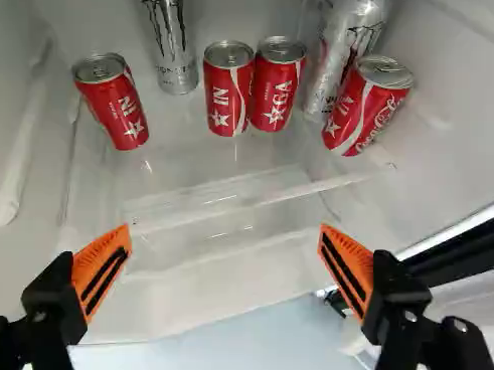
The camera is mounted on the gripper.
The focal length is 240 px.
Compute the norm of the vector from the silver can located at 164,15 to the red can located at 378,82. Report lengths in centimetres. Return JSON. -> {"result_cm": 24.8}
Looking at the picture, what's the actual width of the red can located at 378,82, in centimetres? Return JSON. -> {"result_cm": 5.7}
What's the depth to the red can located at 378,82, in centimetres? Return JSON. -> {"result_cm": 22.6}
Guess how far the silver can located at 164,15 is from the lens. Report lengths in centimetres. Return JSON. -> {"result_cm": 28.4}
